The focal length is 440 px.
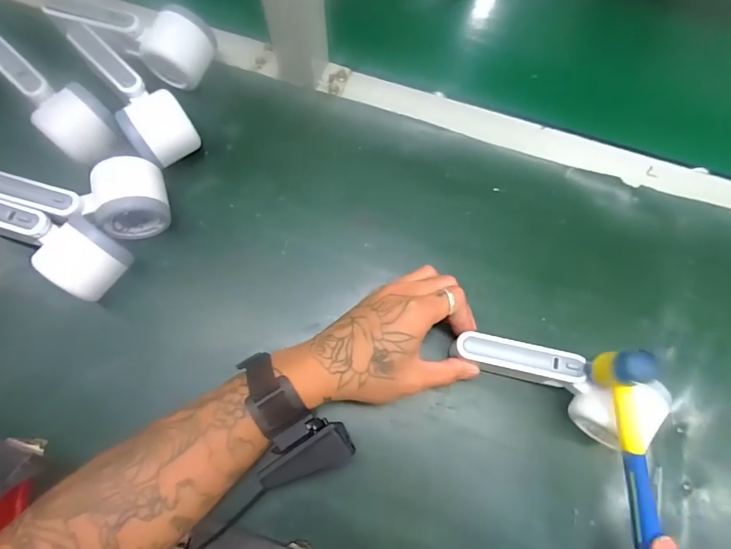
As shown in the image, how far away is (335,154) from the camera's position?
43.4 centimetres

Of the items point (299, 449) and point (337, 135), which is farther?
point (337, 135)

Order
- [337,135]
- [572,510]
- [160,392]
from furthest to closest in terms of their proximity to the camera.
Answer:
[337,135] → [160,392] → [572,510]

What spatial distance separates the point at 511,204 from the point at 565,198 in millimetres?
52

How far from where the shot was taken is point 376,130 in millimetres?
429

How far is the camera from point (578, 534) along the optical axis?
34.8 centimetres

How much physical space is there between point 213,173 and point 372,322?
23.2 centimetres

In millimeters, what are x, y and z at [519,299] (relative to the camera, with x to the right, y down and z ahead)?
(141, 23, 404)

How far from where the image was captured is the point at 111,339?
38.2 cm

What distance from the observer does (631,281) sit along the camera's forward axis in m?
0.41

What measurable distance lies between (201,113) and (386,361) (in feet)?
1.02

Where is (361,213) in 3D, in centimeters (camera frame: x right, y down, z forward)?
(-0.4, -5.8, 42.4)

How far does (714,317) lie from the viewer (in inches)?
15.79

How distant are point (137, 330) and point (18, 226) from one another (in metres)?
0.12

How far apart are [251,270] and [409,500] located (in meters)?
0.24

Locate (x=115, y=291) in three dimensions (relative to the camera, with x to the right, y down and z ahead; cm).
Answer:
(-21.9, 1.5, 38.1)

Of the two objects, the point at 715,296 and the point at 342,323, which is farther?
the point at 715,296

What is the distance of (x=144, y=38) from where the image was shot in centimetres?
41.3

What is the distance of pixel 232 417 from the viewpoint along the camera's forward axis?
30.7cm

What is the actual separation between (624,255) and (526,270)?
91 millimetres

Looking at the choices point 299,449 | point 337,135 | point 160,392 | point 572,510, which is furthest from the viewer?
point 337,135

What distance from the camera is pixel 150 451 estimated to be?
11.73 inches

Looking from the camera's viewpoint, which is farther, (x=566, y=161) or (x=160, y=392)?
(x=566, y=161)
